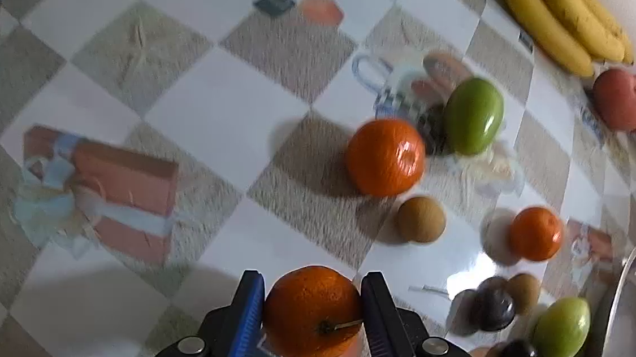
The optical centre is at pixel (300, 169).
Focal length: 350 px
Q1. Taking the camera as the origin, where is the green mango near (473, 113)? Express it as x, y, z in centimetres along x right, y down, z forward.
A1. (9.5, -4.3, 18.1)

